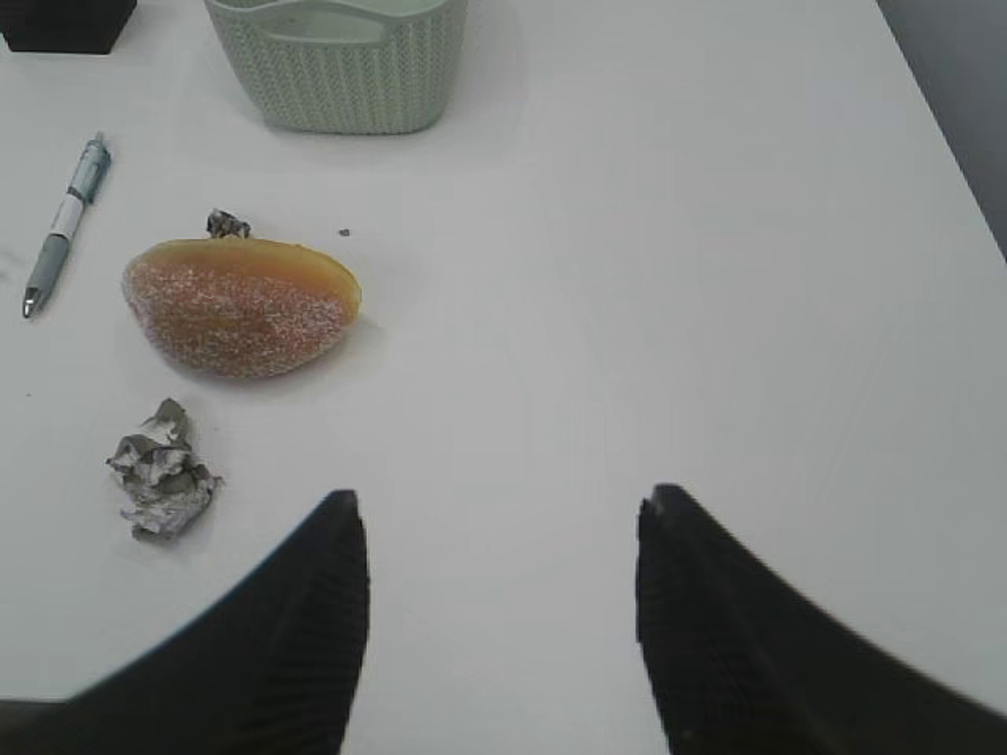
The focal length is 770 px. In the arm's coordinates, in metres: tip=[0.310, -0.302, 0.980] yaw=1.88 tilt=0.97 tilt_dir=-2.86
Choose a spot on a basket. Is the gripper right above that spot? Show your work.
Basket: pixel (337, 63)
Going straight down, the gripper lands at: (470, 700)
Gap right in the picture ≈ -0.080 m
Gap up in the picture ≈ 0.339 m
Picture right, in the arm's axes = (cos(yaw), sin(yaw)) = (cos(1.88), sin(1.88)) = (-0.304, 0.953)
Picture up, in the arm's axes = (-sin(yaw), cos(yaw)) = (-0.953, -0.304)
Move = gap right · picture right + gap up · picture up = -0.080 · (-0.304, 0.953) + 0.339 · (-0.953, -0.304) = (-0.299, -0.179) m
Target = tip + move = (0.310, -0.302) + (-0.299, -0.179) = (0.011, -0.481) m
Length of the move = √((-0.299)² + (-0.179)²) = 0.348 m
Lined up (within 0.02 m)? 0.348 ≥ 0.02, so no
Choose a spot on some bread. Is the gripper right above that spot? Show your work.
Bread: pixel (239, 304)
Going straight down, the gripper lands at: (470, 700)
Gap right in the picture ≈ -0.106 m
Gap up in the picture ≈ 0.161 m
Picture right, in the arm's axes = (cos(yaw), sin(yaw)) = (cos(1.88), sin(1.88)) = (-0.304, 0.953)
Picture up, in the arm's axes = (-sin(yaw), cos(yaw)) = (-0.953, -0.304)
Move = gap right · picture right + gap up · picture up = -0.106 · (-0.304, 0.953) + 0.161 · (-0.953, -0.304) = (-0.121, -0.150) m
Target = tip + move = (0.310, -0.302) + (-0.121, -0.150) = (0.189, -0.452) m
Length of the move = √((-0.121)² + (-0.150)²) = 0.193 m
Lined up (within 0.02 m)? 0.193 ≥ 0.02, so no
